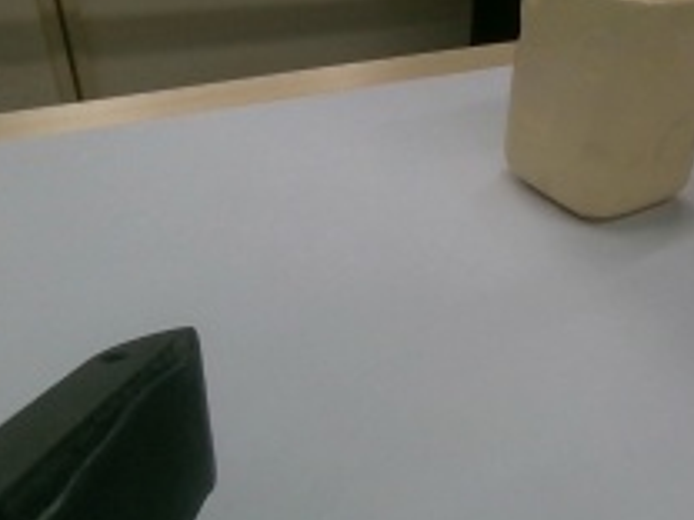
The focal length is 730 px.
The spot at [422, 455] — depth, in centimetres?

It's roughly 22.7 centimetres from the lens.

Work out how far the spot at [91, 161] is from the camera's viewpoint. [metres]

Maybe 0.399 metres.

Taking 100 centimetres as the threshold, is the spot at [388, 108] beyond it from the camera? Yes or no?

no

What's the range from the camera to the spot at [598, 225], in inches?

I'd say 13.9 inches.

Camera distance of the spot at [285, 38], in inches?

Close to 65.3 inches.

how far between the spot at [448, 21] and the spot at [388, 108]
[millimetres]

Around 1495 millimetres, point to point.

